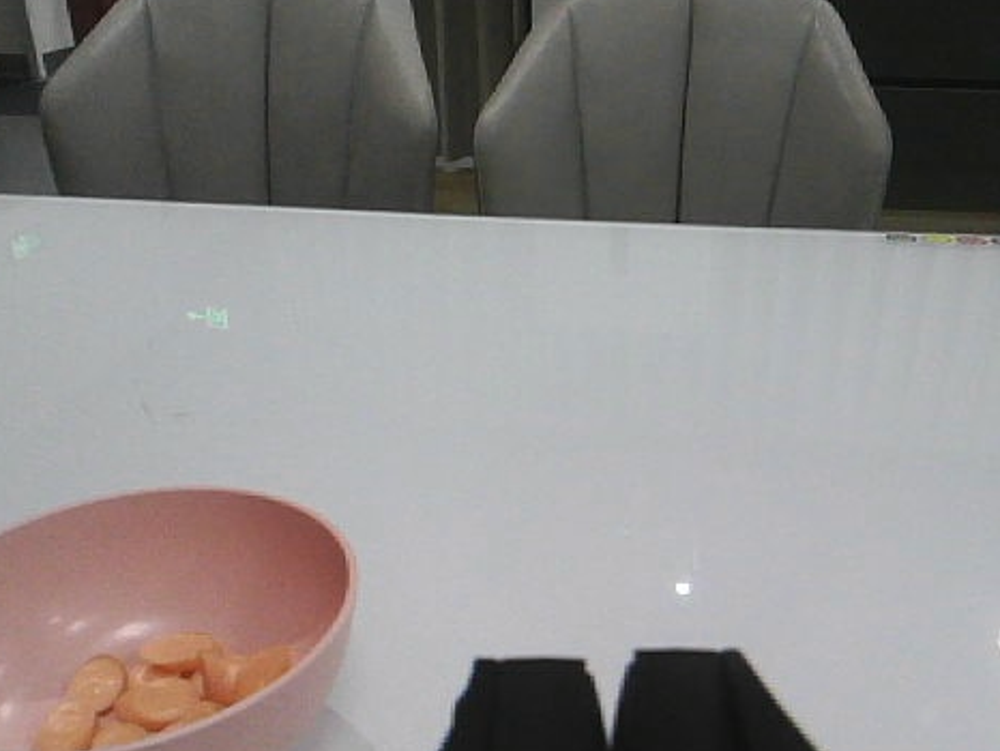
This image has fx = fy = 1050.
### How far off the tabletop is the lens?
0.250 meters.

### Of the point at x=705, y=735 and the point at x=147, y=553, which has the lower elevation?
The point at x=147, y=553.

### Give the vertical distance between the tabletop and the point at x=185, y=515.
0.048 meters.

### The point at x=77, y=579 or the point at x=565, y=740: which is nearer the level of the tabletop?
The point at x=77, y=579.

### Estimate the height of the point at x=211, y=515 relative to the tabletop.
0.048 meters.

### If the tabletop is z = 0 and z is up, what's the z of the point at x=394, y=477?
0.000 meters.

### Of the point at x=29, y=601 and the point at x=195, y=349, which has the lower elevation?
The point at x=195, y=349.

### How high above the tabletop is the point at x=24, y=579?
0.045 meters.

